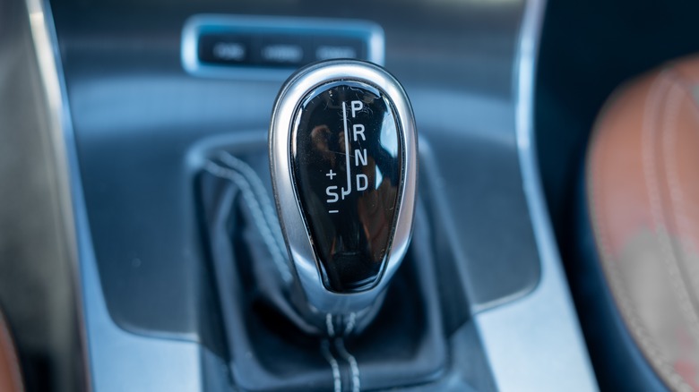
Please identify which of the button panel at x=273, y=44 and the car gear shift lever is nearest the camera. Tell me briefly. The car gear shift lever, it seems.
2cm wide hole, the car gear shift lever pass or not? Nope
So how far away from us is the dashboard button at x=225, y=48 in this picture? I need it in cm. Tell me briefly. Looks like 51.0cm.
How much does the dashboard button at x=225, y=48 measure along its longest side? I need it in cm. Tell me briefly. About 2.4cm, I think.
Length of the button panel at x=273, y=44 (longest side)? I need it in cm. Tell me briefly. Best guess, 9.3cm.
